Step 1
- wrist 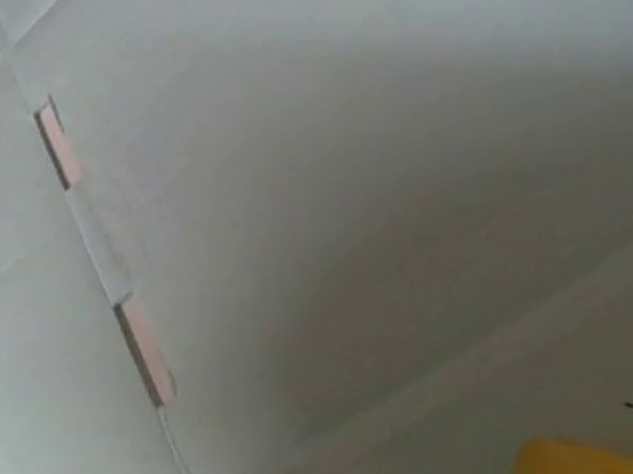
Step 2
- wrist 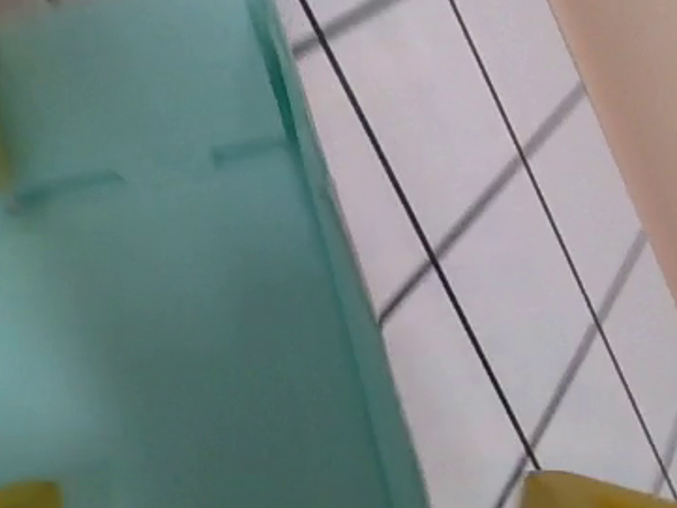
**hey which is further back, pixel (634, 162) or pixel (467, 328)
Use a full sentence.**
Of pixel (634, 162) and pixel (467, 328), the one sitting further away is pixel (634, 162).

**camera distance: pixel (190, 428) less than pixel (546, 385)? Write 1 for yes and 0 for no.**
1

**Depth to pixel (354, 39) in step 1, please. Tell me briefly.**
Pixel (354, 39) in step 1 is at a depth of 123 mm.

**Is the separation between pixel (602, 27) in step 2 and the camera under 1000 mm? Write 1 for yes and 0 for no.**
1

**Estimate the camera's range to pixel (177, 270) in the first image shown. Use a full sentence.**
The scene depth at pixel (177, 270) in the first image shown is 132 mm.

